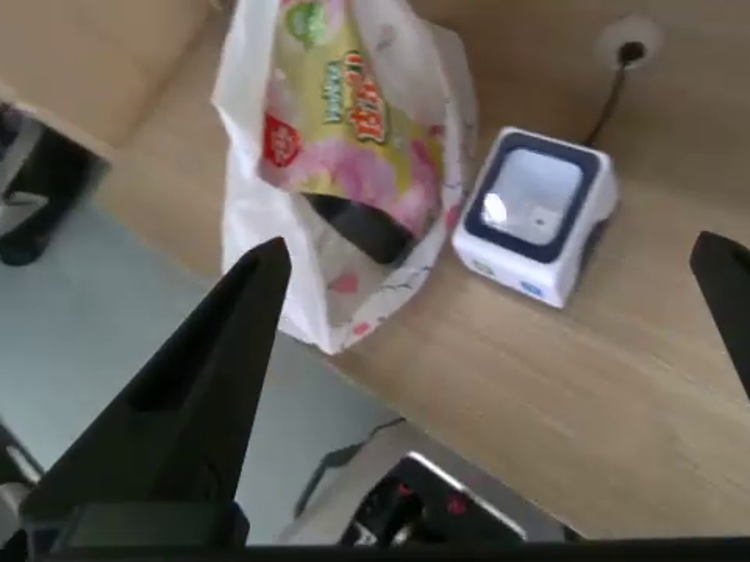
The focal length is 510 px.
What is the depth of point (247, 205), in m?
0.427
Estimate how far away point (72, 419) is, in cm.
157.0
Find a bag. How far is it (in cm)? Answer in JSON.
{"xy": [344, 91], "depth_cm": 38.5}
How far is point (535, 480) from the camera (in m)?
0.377
